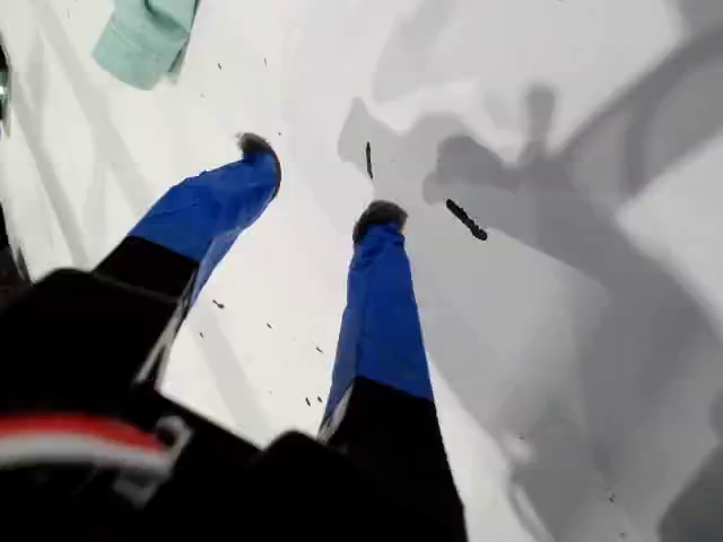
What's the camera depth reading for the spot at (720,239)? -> 0.108 m.
